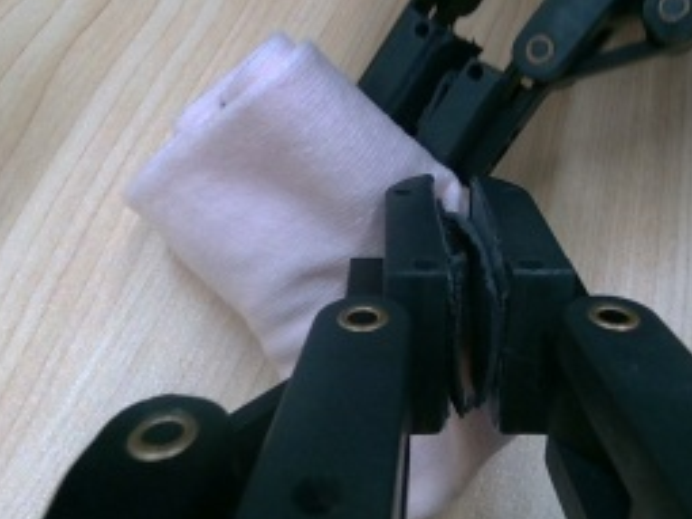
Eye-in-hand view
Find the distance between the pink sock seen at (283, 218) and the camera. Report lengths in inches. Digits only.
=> 4.0
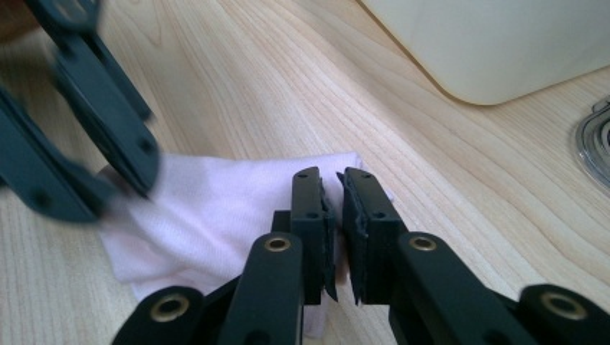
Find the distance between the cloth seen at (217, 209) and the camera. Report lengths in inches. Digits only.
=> 3.7
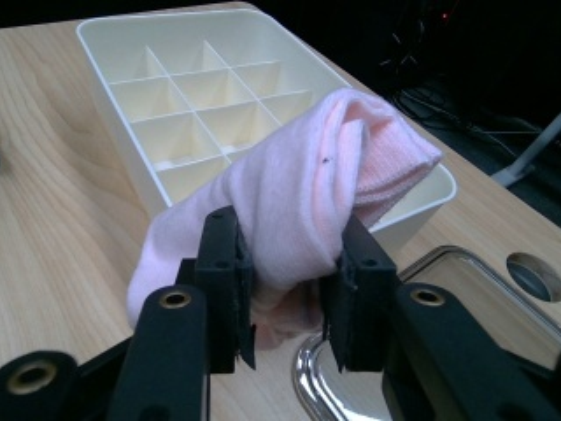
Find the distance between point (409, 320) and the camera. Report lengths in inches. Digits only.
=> 2.5
